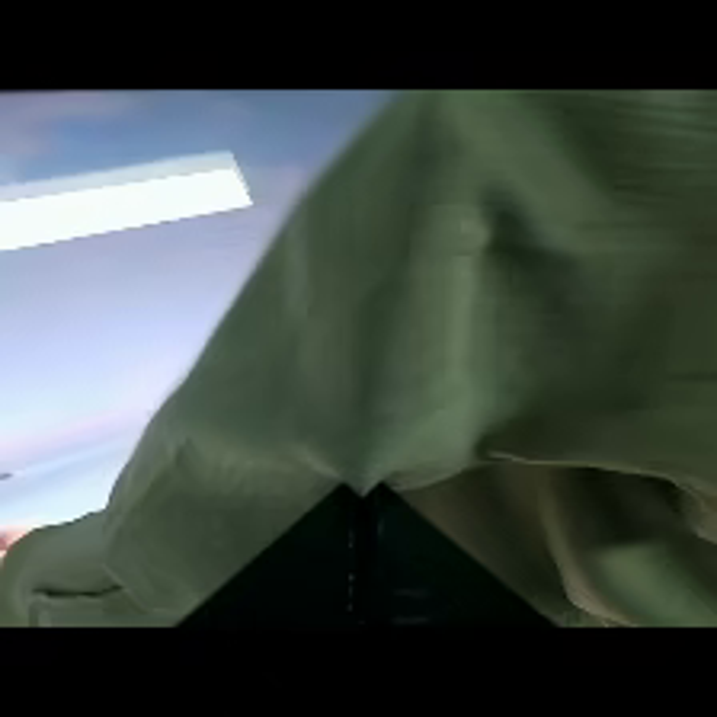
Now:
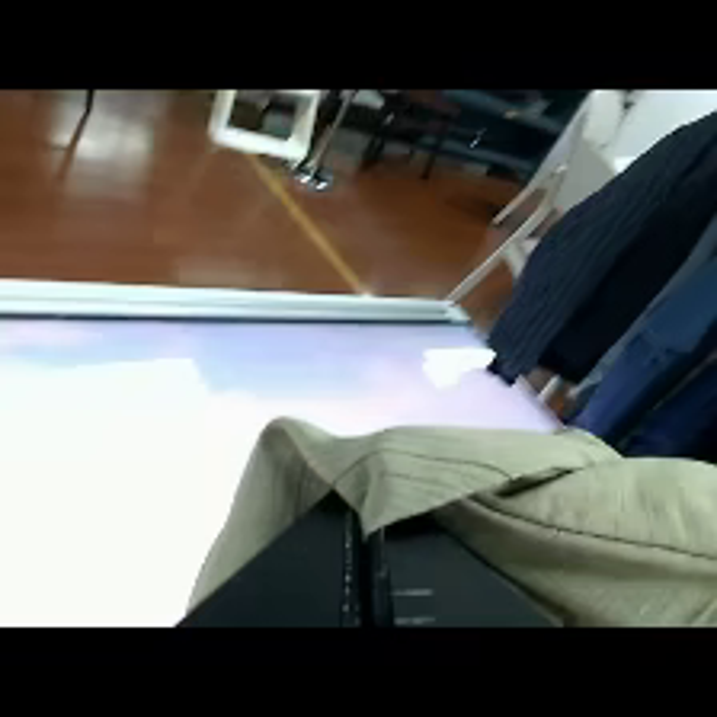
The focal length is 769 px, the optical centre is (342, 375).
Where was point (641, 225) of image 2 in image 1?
out of view
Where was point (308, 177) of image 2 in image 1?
out of view
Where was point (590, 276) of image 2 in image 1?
out of view
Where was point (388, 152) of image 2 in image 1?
out of view
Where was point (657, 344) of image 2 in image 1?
out of view
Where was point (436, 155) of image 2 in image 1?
out of view
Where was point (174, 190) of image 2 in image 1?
out of view
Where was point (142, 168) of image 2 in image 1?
out of view
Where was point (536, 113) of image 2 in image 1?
out of view
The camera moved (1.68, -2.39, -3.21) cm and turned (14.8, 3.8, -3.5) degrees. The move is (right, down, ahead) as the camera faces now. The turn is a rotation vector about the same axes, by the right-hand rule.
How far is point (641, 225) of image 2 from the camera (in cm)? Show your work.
Match in image 1: out of view, so can't triangulate
Depth ≈ 120.9 cm
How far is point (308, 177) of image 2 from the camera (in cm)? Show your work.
Match in image 1: out of view, so can't triangulate
Depth ≈ 381.7 cm
